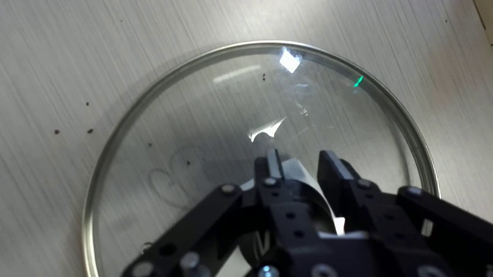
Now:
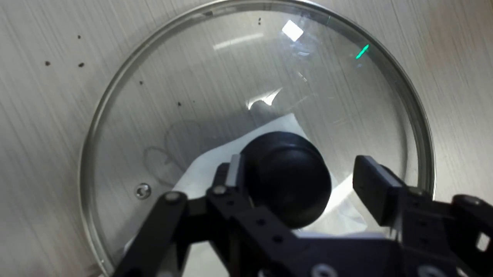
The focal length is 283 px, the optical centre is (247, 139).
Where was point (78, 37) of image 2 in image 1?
[87, 104]
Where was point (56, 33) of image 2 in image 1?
[64, 100]
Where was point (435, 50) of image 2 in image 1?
[437, 92]
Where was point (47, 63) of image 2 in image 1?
[56, 131]
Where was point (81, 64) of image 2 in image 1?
[90, 131]
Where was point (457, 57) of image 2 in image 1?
[459, 97]
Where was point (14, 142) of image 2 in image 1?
[25, 210]
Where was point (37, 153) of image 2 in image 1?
[48, 220]
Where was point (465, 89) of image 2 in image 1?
[469, 128]
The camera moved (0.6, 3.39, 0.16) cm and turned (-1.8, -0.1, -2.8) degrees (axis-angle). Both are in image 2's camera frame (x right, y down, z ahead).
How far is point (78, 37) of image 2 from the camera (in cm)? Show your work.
Match in image 1: (87, 104)
Lens distortion: small
Without the rotation = (87, 104) rotated by (1.8, 0.1, 2.8) degrees = (89, 87)
Shift in y = 87 - 37 = 50 px
Pixels from centre = 87 - 139 = -52 px
Depth = (focal length · move down - pixels from centre · move ahead) / shift = (283 · 3.39 - (-52) · 0.16) / 50 = (959.37 - (-8.32)) / 50 = 967.69 / 50 = 19.4 cm
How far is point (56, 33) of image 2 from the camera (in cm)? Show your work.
Match in image 1: (64, 100)
Lens distortion: small
Without the rotation = (64, 100) rotated by (1.8, 0.1, 2.8) degrees = (66, 82)
Shift in y = 82 - 33 = 49 px
Pixels from centre = 82 - 139 = -57 px
Depth = (focal length · move down - pixels from centre · move ahead) / shift = (283 · 3.39 - (-57) · 0.16) / 49 = (959.37 - (-9.12)) / 49 = 968.49 / 49 = 19.8 cm
